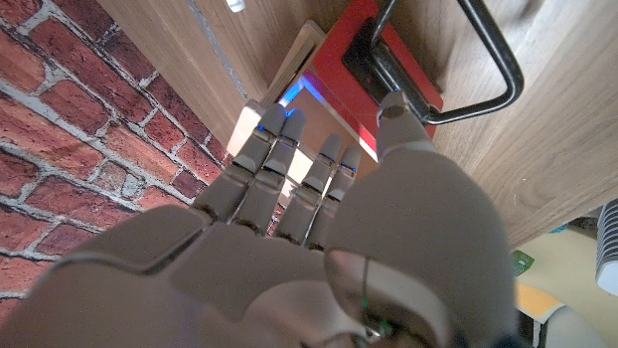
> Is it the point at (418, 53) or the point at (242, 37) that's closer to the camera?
the point at (418, 53)
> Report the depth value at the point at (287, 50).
25.9 centimeters
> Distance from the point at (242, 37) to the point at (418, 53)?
20.6 centimeters
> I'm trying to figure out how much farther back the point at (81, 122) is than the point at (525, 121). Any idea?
23.5 centimeters
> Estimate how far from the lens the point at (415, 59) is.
19.2 centimeters
